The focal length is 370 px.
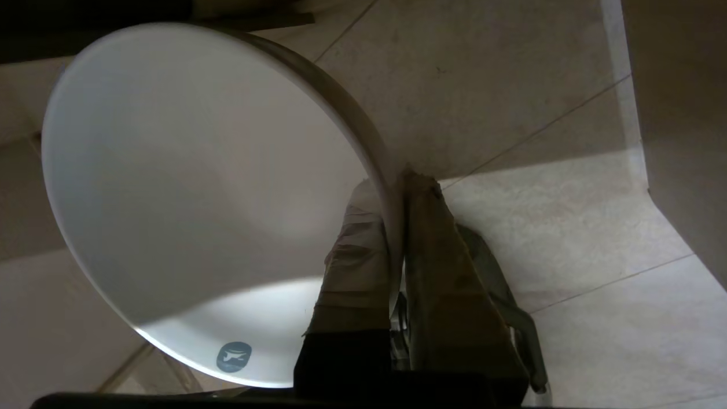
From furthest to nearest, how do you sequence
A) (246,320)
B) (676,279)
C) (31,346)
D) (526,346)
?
(31,346)
(676,279)
(526,346)
(246,320)

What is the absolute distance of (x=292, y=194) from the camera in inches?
6.27

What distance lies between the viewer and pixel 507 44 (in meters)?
0.58

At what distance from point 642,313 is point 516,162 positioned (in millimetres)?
401

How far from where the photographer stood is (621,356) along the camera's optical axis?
0.78m

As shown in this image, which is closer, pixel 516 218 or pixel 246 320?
pixel 246 320

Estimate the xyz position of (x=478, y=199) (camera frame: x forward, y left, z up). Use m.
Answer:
(0.712, -0.219, 0.009)

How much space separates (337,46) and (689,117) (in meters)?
0.51

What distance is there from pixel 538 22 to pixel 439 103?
18.9cm

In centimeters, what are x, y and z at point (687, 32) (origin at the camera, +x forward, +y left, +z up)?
(33.5, -29.2, 15.6)

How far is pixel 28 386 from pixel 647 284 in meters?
1.39

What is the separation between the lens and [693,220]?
0.43 meters

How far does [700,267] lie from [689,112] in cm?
43.3

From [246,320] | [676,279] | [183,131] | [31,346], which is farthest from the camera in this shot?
[31,346]

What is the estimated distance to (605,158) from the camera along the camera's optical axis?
612mm

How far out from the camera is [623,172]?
0.61 metres

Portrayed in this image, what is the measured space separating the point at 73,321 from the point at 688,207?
4.359 feet

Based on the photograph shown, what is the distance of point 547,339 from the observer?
32.06 inches

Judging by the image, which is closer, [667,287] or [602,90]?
[602,90]

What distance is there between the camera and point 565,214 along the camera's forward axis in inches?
26.56

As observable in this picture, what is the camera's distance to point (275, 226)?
0.17m

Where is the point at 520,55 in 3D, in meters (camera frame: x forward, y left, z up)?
(0.584, -0.246, 0.234)

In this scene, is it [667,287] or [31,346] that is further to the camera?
[31,346]
